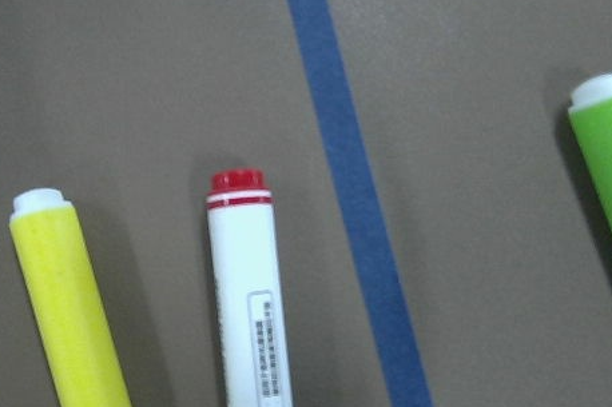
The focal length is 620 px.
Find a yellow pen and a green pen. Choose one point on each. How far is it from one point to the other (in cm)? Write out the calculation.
Yellow pen: at (47, 238), depth ~ 14.5 cm
Green pen: at (608, 118), depth ~ 14.5 cm
Offset in the image plane ~ 13.4 cm
Depth offset = 14.5 - 14.5 = 0.0 cm
Straight-line distance = sqrt(offset in the image plane**2 + depth offset**2) = sqrt(13.4**2 + 0.0**2) = 13.4 cm
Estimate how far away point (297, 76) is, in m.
0.16
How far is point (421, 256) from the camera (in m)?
0.16
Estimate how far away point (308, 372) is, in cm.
15.4
